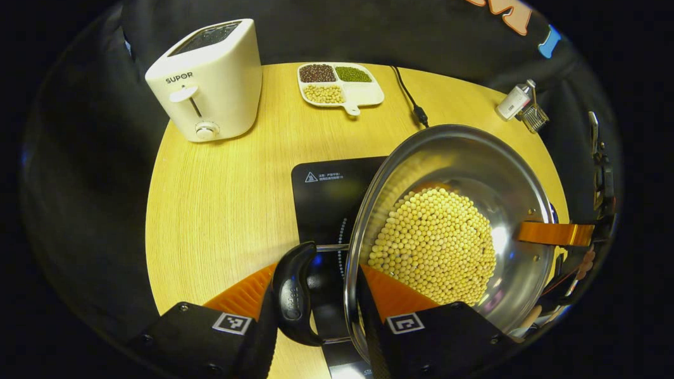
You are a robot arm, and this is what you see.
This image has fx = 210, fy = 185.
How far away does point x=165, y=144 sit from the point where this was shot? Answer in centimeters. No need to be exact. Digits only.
25
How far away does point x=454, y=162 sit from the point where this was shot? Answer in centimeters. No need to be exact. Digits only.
19
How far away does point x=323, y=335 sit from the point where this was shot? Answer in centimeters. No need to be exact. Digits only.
16
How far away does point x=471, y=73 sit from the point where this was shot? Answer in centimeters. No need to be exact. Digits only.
42
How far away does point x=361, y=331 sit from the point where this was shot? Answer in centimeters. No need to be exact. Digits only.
9
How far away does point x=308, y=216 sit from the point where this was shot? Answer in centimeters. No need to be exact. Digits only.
20
